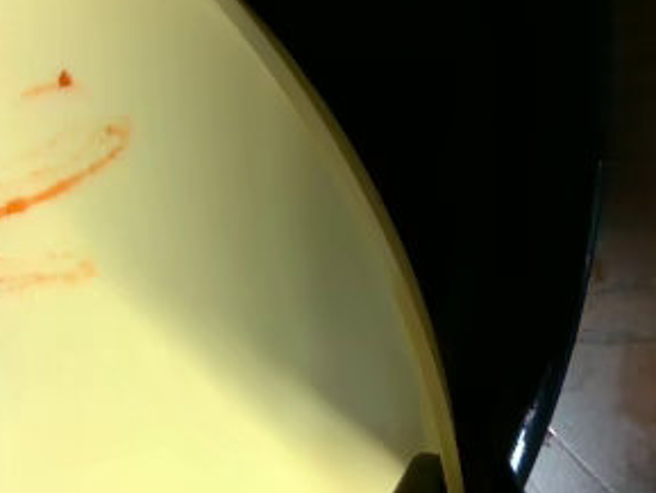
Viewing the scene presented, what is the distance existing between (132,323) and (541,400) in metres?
0.070

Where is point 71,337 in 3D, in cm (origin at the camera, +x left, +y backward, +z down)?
(4.1, -12.7, 1.5)

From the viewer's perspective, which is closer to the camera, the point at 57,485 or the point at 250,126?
the point at 250,126

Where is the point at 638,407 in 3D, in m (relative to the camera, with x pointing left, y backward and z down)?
(-0.057, -0.127, 0.030)

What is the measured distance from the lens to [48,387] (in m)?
0.131

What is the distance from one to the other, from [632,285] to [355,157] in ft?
0.172

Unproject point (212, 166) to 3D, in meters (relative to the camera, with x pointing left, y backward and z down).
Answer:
(0.016, -0.113, -0.012)

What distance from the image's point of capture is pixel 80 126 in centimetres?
11.7

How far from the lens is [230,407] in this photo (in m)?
0.120

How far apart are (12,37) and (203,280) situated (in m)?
0.045

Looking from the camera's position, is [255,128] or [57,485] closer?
[255,128]

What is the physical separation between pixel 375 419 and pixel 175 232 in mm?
41

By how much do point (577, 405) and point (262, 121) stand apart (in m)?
0.075

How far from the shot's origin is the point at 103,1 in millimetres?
112

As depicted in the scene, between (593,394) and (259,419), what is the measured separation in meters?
0.059

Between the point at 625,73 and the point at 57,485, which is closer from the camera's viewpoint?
the point at 625,73

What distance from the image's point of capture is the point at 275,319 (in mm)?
113

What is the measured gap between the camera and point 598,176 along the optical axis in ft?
0.382

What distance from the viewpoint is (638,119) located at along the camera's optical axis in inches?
4.46

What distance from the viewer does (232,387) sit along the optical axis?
119 millimetres

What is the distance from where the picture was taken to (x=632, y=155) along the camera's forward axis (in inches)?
4.54
